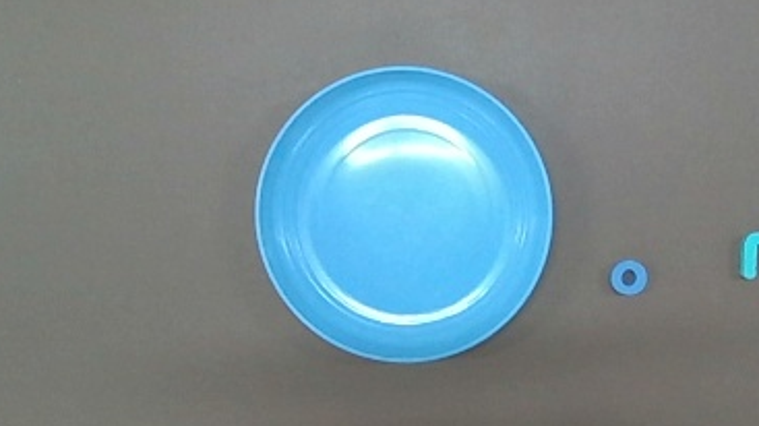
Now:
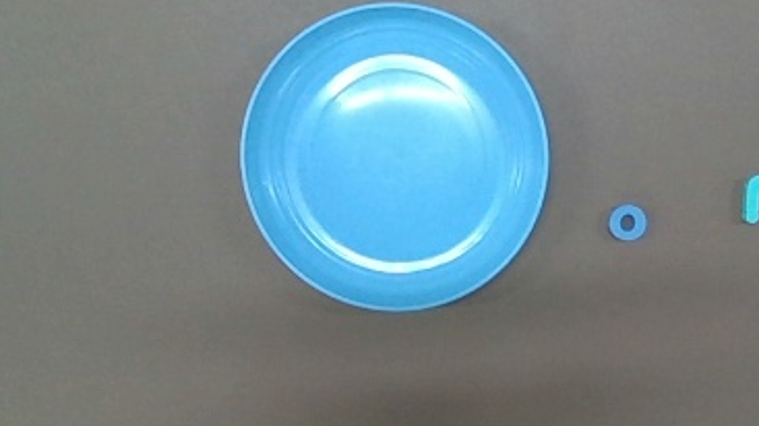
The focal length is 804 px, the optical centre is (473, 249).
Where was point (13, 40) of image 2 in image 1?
[40, 98]
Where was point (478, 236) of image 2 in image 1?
[484, 290]
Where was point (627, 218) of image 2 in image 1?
[628, 273]
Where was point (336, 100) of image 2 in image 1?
[347, 157]
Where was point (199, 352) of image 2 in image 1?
[209, 401]
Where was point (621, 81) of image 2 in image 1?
[622, 142]
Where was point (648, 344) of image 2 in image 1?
[649, 396]
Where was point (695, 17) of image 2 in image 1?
[693, 82]
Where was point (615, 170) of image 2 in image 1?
[616, 227]
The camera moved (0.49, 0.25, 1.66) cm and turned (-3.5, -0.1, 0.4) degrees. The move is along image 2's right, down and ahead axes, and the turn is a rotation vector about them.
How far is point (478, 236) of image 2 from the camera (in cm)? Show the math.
In image 1: (484, 290)
Lens distortion: small
Corrected for the turn = (484, 290) rotated by (3.5, 0.1, -0.4) degrees = (486, 241)
Disparity in x = 486 - 478 = 8 px, too small to triangulate
Estimated depth ≈ 53.8 cm
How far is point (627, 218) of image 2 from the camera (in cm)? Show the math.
In image 1: (628, 273)
Lens distortion: small
Corrected for the turn = (628, 273) rotated by (3.5, 0.1, -0.4) degrees = (629, 223)
Disparity in y = 223 - 218 = 5 px, too small to triangulate
Estimated depth ≈ 54.5 cm
